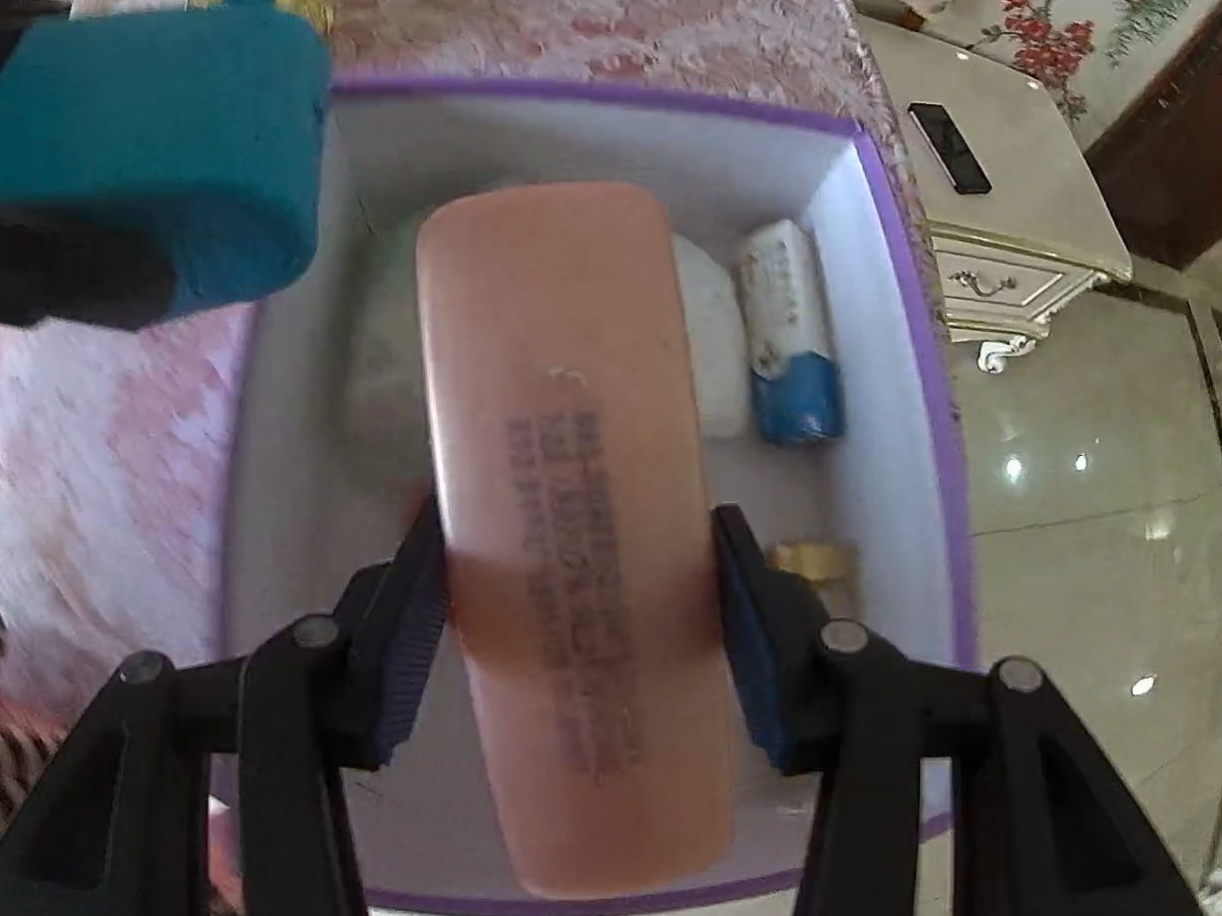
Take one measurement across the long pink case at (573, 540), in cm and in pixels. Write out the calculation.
True size ≈ 4.5 cm
Edges: (446, 555), (711, 525)
Size in the image = sqrt((711 - 446)^2 + (555 - 525)^2) = 267 px
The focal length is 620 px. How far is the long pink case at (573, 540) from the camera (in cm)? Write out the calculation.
Distance = focal length * true size / size in the image = 620 * 4.5 / 267 = 10.4 cm
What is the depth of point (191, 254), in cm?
8.5
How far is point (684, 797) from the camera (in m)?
0.093
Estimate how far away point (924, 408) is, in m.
0.207
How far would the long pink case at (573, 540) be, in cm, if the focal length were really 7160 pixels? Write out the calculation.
Distance = focal length * true size / size in the image = 7160 * 4.5 / 267 = 120.7 cm
